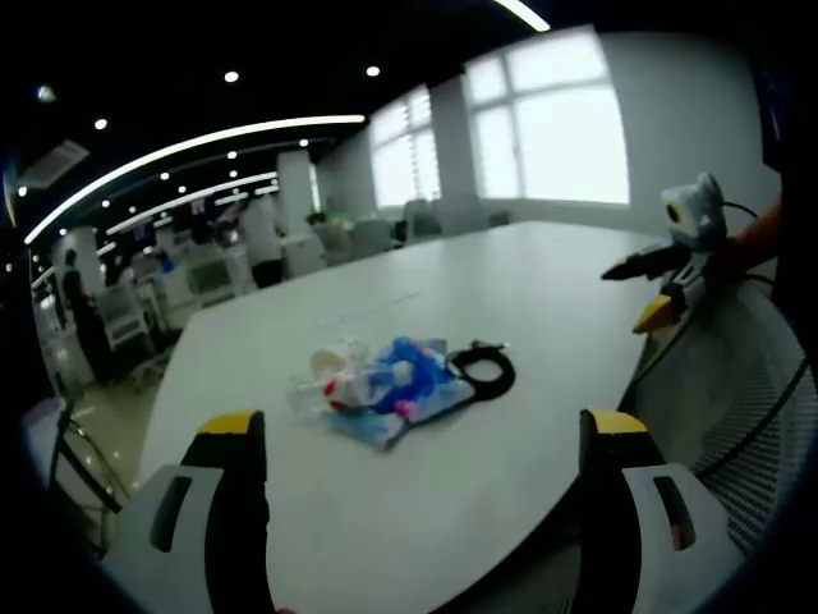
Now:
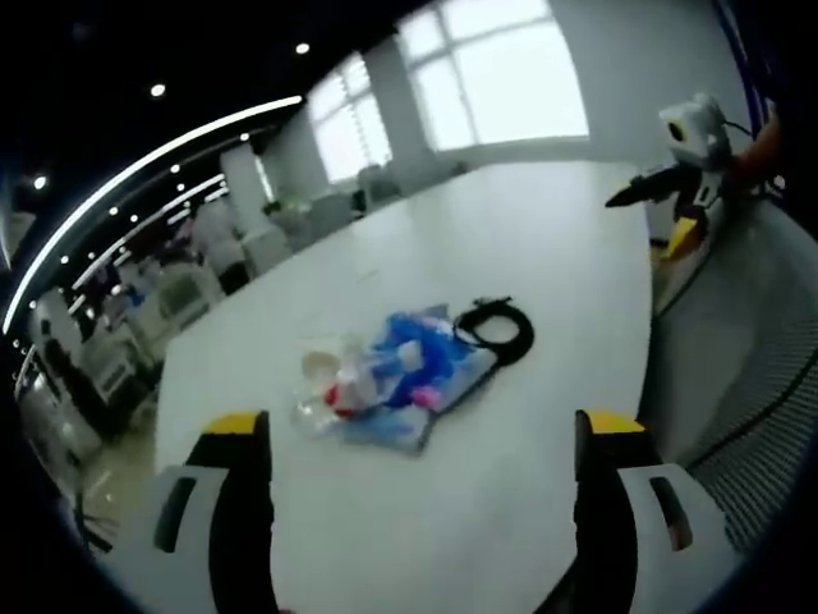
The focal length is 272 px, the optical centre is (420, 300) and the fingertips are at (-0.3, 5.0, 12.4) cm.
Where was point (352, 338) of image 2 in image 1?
[357, 347]
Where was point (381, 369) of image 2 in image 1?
[376, 376]
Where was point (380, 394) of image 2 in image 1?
[370, 398]
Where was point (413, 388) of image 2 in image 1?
[398, 399]
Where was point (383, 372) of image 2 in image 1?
[376, 379]
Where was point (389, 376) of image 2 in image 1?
[380, 384]
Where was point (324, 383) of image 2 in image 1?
[325, 377]
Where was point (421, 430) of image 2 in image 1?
[394, 432]
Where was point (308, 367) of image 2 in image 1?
[316, 364]
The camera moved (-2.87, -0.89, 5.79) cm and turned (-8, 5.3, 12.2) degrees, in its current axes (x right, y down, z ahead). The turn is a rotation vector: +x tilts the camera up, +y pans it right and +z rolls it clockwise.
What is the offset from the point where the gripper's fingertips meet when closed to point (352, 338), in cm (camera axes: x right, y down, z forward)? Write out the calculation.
In image 1: (357, 347)
Lens distortion: too large to triangulate
Estimated depth ≈ 36.1 cm
Right of the camera ≈ -9.4 cm
Down from the camera ≈ 5.2 cm
Offset = (right, down, depth) - fingertips = (-9.4, 5.2, 36.1) - (-0.3, 5.0, 12.4) = (-9.1, 0.2, 23.7) cm
Would the fingertips close on that exact spot? no
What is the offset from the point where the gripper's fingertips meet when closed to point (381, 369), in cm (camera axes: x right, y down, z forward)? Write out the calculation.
In image 1: (376, 376)
Lens distortion: too large to triangulate
Estimated depth ≈ 28.5 cm
Right of the camera ≈ -4.3 cm
Down from the camera ≈ 7.4 cm
Offset = (right, down, depth) - fingertips = (-4.3, 7.4, 28.5) - (-0.3, 5.0, 12.4) = (-4.0, 2.4, 16.1) cm
Would the fingertips close on that exact spot? no
